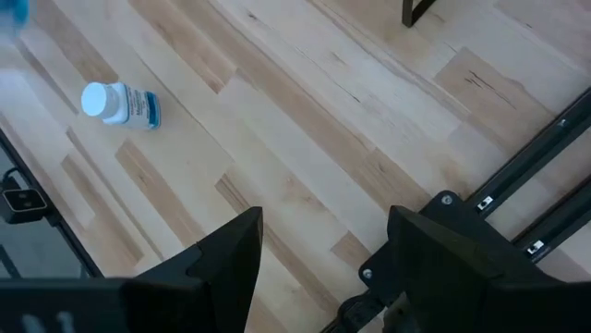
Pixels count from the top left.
Q: Is it true that the white-capped cylindrical medicine bottle at [124, 105] is anywhere but the left half of the image?
A: no
Q: From the camera's view, is it false that the white-capped cylindrical medicine bottle at [124, 105] is to the right of the gripper?
A: yes
